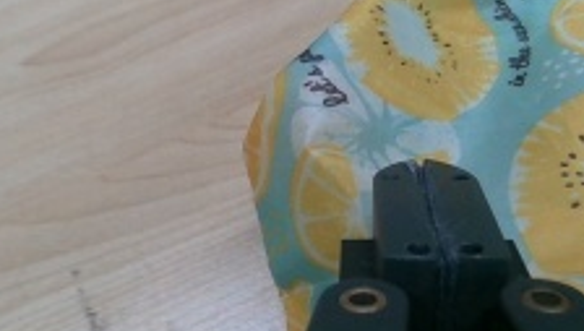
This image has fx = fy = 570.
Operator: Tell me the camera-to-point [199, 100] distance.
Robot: 204 millimeters
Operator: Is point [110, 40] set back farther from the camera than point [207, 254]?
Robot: Yes
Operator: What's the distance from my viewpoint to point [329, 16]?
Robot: 215 millimeters
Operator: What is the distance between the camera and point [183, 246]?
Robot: 183 millimeters
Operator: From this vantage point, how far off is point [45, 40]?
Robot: 219 millimeters
